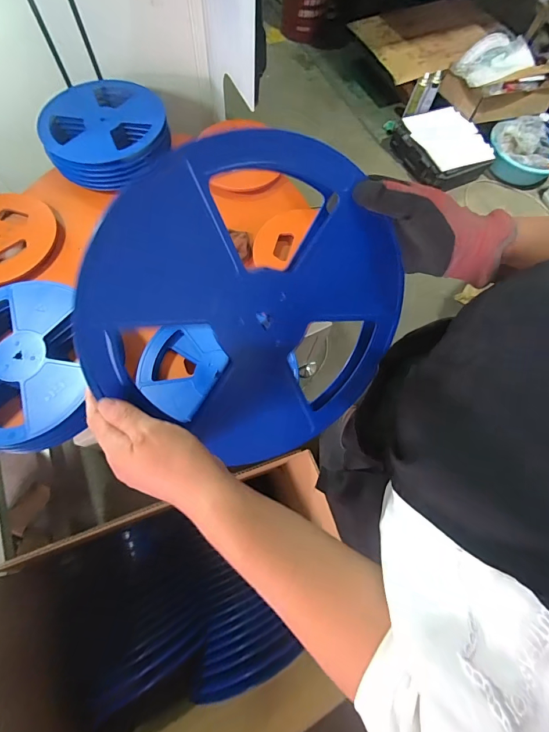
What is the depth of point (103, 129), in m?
0.922
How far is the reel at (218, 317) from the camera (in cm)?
34.8
